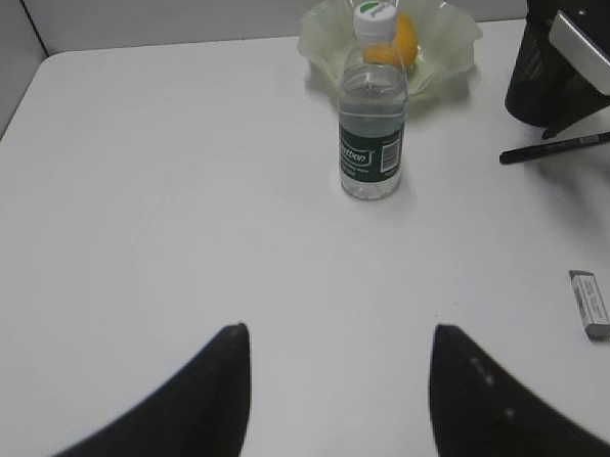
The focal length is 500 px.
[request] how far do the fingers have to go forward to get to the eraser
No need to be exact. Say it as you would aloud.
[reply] twenty-four centimetres
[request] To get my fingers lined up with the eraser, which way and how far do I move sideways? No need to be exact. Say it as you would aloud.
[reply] right twenty centimetres
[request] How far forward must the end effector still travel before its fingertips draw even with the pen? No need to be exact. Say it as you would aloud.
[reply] forty centimetres
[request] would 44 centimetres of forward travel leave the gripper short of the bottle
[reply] no
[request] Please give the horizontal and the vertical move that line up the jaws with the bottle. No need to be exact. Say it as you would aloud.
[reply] right three centimetres, up four centimetres
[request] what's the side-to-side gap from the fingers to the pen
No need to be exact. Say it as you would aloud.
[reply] right nineteen centimetres
